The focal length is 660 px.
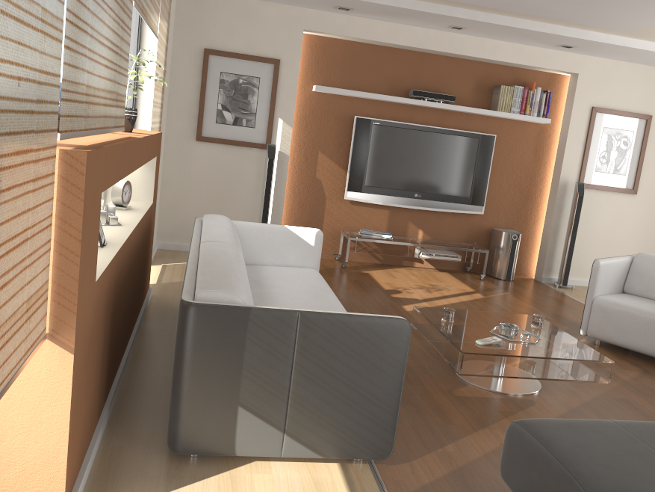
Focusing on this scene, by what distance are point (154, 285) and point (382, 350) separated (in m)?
3.05

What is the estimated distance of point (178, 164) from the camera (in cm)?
655

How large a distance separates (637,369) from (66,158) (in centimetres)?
410

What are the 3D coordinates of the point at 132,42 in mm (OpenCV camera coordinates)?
(-1578, -1643, 5398)

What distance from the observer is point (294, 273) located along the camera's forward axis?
451 centimetres

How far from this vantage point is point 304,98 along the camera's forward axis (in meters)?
6.87

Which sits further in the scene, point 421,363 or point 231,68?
point 231,68

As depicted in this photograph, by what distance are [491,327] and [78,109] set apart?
2784mm

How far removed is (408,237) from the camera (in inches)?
284

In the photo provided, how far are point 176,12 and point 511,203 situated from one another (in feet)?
13.4

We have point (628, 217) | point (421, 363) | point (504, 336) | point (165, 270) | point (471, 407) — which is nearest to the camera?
point (471, 407)

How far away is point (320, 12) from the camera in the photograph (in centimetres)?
650

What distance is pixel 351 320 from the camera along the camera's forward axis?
8.51ft

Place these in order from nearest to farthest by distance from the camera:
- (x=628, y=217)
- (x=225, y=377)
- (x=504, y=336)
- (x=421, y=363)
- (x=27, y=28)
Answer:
1. (x=27, y=28)
2. (x=225, y=377)
3. (x=504, y=336)
4. (x=421, y=363)
5. (x=628, y=217)

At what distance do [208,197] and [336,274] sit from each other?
4.93 feet

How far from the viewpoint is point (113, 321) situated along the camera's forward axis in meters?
2.93

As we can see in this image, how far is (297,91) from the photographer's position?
270 inches

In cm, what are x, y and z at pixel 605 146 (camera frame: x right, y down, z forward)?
(307, -110, 726)

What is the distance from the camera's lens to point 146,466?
2561 millimetres

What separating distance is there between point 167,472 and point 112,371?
717 mm

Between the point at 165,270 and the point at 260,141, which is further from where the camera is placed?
the point at 260,141

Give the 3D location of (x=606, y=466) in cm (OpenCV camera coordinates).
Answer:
(96, 75, 226)

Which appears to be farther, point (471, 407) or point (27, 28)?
point (471, 407)
